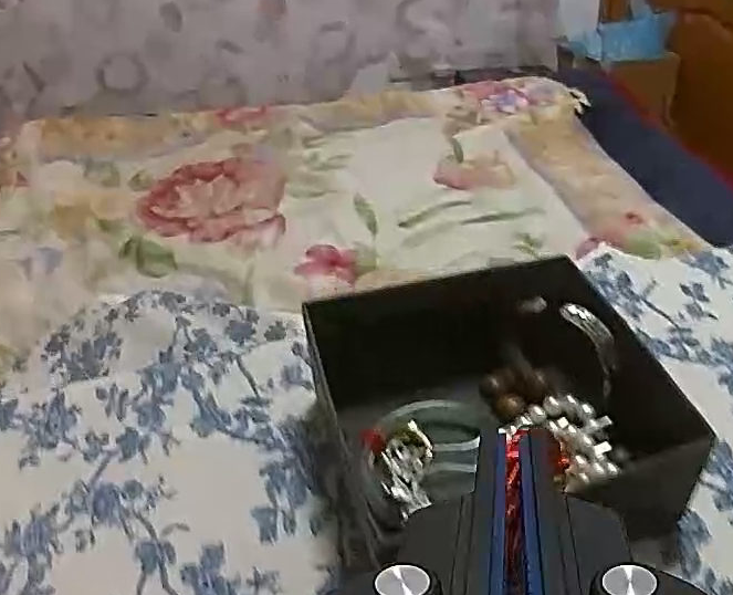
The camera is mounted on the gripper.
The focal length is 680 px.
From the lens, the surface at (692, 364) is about 327 millimetres away.
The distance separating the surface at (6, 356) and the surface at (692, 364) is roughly 745 millimetres.
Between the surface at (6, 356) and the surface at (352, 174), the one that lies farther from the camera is the surface at (352, 174).
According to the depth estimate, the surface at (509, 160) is 1160 millimetres from the camera.
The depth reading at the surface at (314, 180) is 1136 millimetres.
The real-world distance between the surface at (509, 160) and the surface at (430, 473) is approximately 968 millimetres.
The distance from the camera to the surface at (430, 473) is 271 millimetres.
